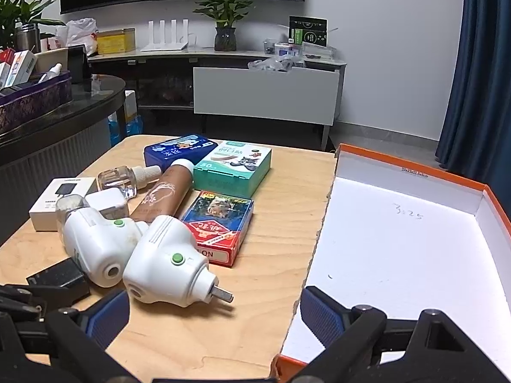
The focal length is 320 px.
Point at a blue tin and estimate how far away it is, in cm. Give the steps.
Pixel: (192, 146)
Endpoints: (144, 161), (217, 144)
Apparent span = √((217 - 144)² + (161 - 144)²) = 75 px
Actual span ≈ 9.2 cm
Distance = focal length · actual span / apparent span = 320 · 9.2 / 75 = 39.3 cm
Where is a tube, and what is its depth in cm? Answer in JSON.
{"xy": [163, 198], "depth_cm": 27.4}
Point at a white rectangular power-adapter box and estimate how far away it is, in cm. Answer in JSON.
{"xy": [42, 214], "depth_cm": 26.1}
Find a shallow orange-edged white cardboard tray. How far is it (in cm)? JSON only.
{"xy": [413, 237], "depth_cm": 27.8}
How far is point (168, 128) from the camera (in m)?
1.53
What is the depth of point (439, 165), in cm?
131.8
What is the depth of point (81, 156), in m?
0.55
